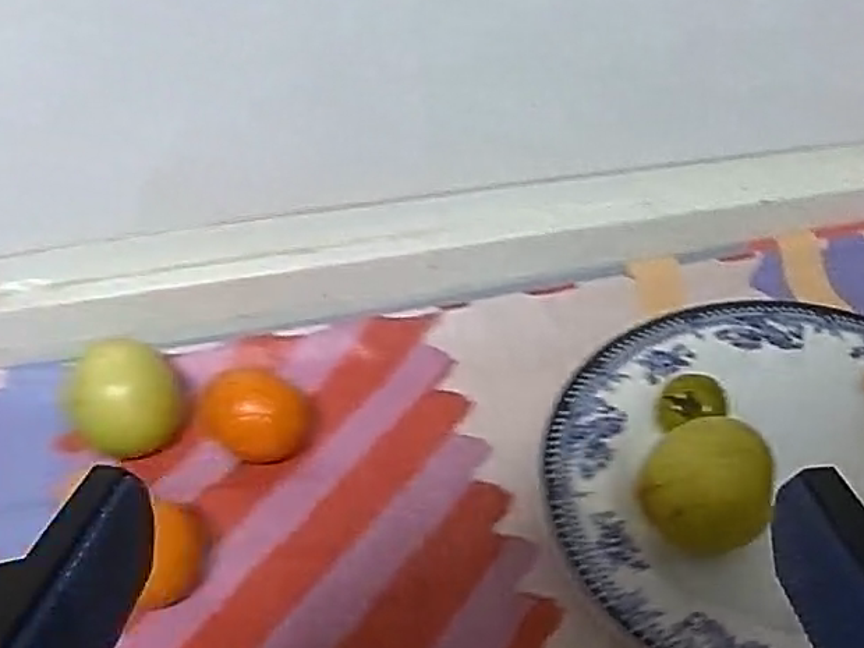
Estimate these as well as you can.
Q1. Suppose the green fruit at pixel 708,475 slid a tiny bit left within the picture. Would its on-screen distance from the orange at pixel 251,413 grow?
A1. no

Q2. Which side of the orange at pixel 251,413, left or right in the camera view, faces away from the green fruit at pixel 708,475?
A2. left

